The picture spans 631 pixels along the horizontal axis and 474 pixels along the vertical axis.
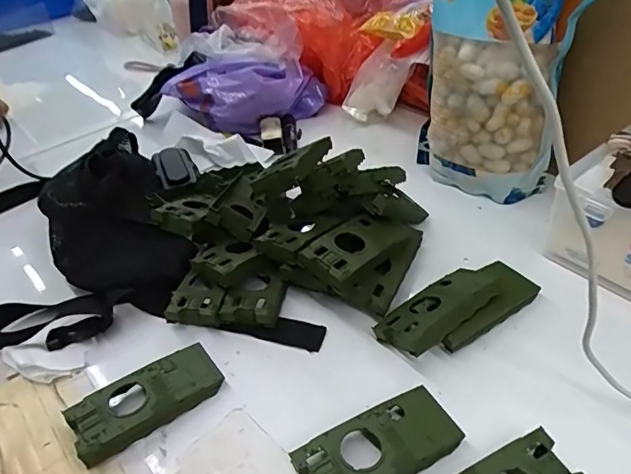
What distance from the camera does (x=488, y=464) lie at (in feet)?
0.963

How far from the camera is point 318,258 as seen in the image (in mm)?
388

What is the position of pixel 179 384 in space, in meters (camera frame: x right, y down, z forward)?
(-0.100, 0.109, 0.359)

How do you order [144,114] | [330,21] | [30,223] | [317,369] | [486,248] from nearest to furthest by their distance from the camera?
[317,369], [486,248], [30,223], [330,21], [144,114]

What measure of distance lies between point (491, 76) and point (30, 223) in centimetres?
55.9

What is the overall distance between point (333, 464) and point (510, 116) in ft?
1.163

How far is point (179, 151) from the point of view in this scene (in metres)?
0.624

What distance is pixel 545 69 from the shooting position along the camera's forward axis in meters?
0.448

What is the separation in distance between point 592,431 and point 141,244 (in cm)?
39.5

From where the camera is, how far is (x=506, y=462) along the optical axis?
0.292 metres

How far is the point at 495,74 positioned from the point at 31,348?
0.478m

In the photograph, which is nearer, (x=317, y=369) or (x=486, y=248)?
(x=317, y=369)

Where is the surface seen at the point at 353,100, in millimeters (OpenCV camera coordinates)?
(53, -192, 686)

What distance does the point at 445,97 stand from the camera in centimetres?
50.3

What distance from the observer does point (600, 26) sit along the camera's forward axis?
474 mm

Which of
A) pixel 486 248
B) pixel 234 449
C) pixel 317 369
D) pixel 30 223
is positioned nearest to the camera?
pixel 234 449

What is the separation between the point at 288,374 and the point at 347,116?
1.447 feet

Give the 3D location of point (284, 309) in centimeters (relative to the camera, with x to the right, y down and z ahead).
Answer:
(-2.7, 6.3, 42.6)

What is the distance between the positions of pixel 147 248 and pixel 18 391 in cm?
15.5

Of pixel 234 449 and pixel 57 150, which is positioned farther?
pixel 57 150

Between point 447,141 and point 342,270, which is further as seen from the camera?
point 447,141

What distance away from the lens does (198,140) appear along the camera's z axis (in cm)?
62.5

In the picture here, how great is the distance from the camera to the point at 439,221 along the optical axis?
508 mm
